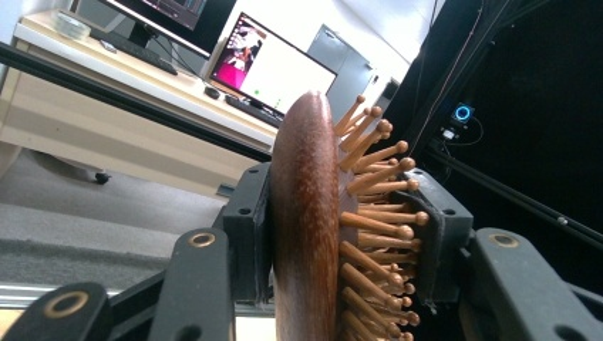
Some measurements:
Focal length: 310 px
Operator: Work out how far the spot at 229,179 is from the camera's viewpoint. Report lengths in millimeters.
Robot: Approximately 1470 millimeters
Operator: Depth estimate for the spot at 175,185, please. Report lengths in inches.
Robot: Approximately 54.3 inches
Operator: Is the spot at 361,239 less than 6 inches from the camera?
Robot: Yes
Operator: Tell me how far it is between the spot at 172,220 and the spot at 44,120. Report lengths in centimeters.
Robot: Approximately 82.5 centimeters
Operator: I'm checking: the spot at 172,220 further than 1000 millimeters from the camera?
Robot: Yes
